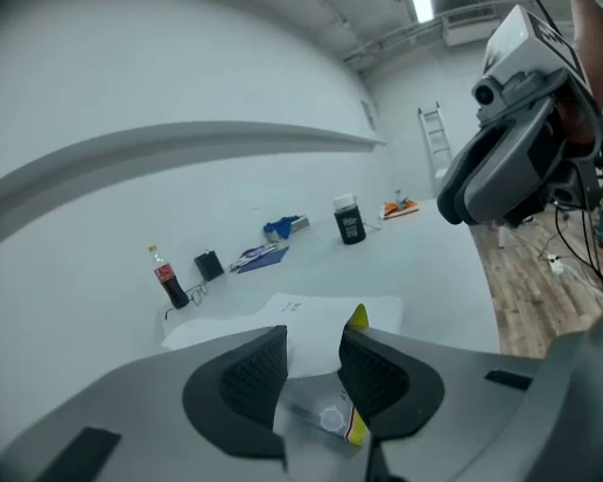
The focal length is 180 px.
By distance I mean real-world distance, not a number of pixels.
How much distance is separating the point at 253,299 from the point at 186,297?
32.9 cm

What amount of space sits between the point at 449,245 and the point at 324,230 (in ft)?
1.969

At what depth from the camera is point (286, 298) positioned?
0.367 meters

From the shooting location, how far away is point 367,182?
236.6 centimetres

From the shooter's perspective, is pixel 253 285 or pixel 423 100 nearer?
pixel 253 285

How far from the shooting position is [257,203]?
1.092 meters

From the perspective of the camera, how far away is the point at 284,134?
1285 mm

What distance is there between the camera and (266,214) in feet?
3.718

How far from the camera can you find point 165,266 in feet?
1.750

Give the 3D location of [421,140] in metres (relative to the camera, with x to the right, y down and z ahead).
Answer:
(2.155, -1.820, 2.537)

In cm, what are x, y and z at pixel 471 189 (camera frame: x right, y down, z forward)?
(8.5, -2.6, 6.5)

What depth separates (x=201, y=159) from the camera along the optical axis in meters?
0.850

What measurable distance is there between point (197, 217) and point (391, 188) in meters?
3.433

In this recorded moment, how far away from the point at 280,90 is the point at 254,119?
1.535 feet

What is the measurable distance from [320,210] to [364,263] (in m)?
1.156

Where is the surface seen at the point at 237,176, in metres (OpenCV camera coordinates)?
(-0.389, -0.387, 1.003)

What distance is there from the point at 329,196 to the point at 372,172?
54.75 inches

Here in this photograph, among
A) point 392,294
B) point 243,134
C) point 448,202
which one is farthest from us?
point 243,134

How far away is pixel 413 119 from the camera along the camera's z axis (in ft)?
8.106

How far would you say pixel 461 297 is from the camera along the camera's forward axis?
196 millimetres

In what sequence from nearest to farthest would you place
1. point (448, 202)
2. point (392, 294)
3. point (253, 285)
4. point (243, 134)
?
1. point (448, 202)
2. point (392, 294)
3. point (253, 285)
4. point (243, 134)

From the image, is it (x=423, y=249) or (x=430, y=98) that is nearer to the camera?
(x=423, y=249)

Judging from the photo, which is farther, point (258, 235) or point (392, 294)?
point (258, 235)
